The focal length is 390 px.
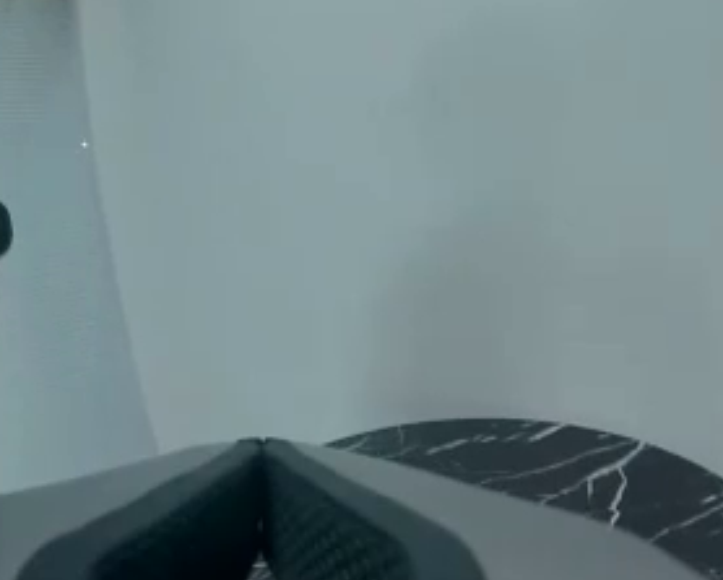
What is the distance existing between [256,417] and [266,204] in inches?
26.17

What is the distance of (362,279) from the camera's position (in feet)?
3.055

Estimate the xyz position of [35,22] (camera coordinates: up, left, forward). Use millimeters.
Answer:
(1040, 1207, 957)

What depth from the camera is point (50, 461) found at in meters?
1.121

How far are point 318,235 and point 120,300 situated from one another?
36.76 inches

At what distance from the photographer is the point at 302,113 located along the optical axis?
0.922 metres

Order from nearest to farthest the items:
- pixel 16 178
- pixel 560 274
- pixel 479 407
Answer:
1. pixel 560 274
2. pixel 479 407
3. pixel 16 178

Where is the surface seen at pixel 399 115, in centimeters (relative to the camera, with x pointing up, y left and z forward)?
(36.3, -9.1, 79.5)

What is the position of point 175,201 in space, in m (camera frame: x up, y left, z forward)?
(0.320, 0.668, 1.289)

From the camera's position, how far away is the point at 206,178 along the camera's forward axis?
1.167 meters

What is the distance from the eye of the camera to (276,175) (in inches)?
39.76

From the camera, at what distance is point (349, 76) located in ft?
2.733

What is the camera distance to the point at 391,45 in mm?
761

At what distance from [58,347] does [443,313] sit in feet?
4.302

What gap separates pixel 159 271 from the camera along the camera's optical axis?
54.49 inches

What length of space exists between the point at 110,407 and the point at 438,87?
5.087 ft

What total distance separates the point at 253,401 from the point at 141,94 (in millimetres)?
1290

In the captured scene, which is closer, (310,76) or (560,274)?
(560,274)

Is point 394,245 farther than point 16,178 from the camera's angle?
No

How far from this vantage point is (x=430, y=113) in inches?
29.89

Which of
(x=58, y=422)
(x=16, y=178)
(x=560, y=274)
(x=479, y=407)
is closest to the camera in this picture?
(x=560, y=274)

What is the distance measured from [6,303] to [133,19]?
4.282ft

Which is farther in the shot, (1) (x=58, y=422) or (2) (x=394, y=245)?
(1) (x=58, y=422)
